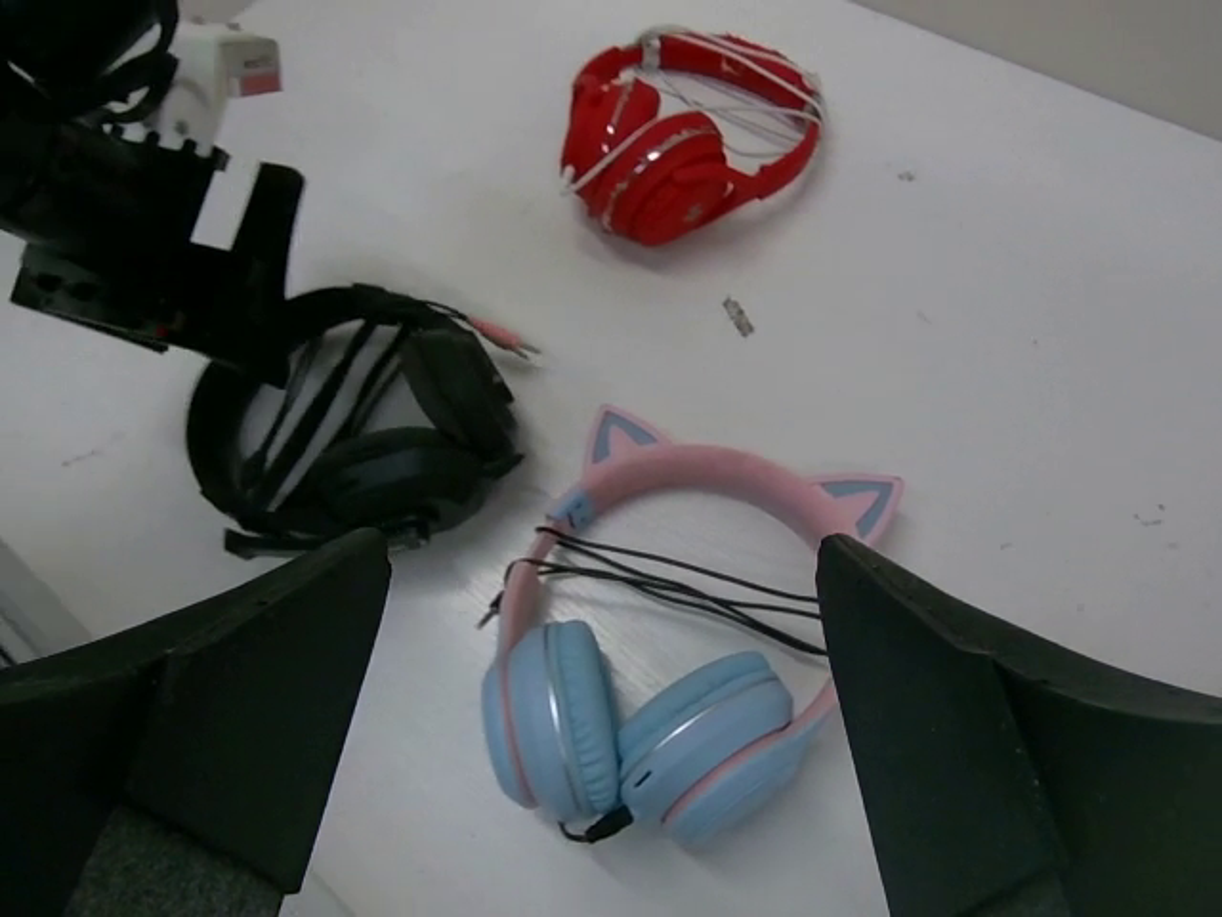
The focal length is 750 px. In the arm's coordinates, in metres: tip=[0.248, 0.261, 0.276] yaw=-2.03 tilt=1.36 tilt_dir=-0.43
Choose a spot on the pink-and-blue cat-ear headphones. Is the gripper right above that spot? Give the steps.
Pink-and-blue cat-ear headphones: pixel (711, 749)
Going straight down, the gripper lands at: (661, 705)
Error right in the picture ~ 0.020 m
Error up in the picture ~ -0.017 m
Picture right, in the arm's axes = (cos(yaw), sin(yaw)) = (cos(-2.03), sin(-2.03)) = (-0.443, -0.896)
Picture up, in the arm's axes = (-sin(yaw), cos(yaw)) = (0.896, -0.443)
Move = error right * picture right + error up * picture up = 0.020 * (-0.443, -0.896) + (-0.017) * (0.896, -0.443) = (-0.024, -0.010) m
New position = tip + move = (0.248, 0.261) + (-0.024, -0.010) = (0.224, 0.251) m
Distance to move = sqrt((-0.024)**2 + (-0.010)**2) = 0.026 m
Lined up (within 0.02 m)? 0.026 >= 0.02, so no
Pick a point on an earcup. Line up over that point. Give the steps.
Earcup: pixel (732, 702)
Going straight down, the gripper lands at: (661, 705)
Error right in the picture ~ 0.030 m
Error up in the picture ~ 0.001 m
Picture right, in the arm's axes = (cos(yaw), sin(yaw)) = (cos(-2.03), sin(-2.03)) = (-0.443, -0.896)
Picture up, in the arm's axes = (-sin(yaw), cos(yaw)) = (0.896, -0.443)
Move = error right * picture right + error up * picture up = 0.030 * (-0.443, -0.896) + 0.001 * (0.896, -0.443) = (-0.012, -0.027) m
New position = tip + move = (0.248, 0.261) + (-0.012, -0.027) = (0.236, 0.234) m
Distance to move = sqrt((-0.012)**2 + (-0.027)**2) = 0.030 m
Lined up to begin with (within 0.02 m)? 0.030 >= 0.02, so no
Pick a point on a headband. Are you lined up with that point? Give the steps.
Headband: pixel (634, 463)
Going straight down, the gripper lands at: (661, 705)
Error right in the picture ~ -0.015 m
Error up in the picture ~ 0.135 m
Picture right, in the arm's axes = (cos(yaw), sin(yaw)) = (cos(-2.03), sin(-2.03)) = (-0.443, -0.896)
Picture up, in the arm's axes = (-sin(yaw), cos(yaw)) = (0.896, -0.443)
Move = error right * picture right + error up * picture up = -0.015 * (-0.443, -0.896) + 0.135 * (0.896, -0.443) = (0.128, -0.046) m
New position = tip + move = (0.248, 0.261) + (0.128, -0.046) = (0.376, 0.215) m
Distance to move = sqrt(0.128**2 + (-0.046)**2) = 0.136 m
Lined up (within 0.02 m)? 0.136 >= 0.02, so no
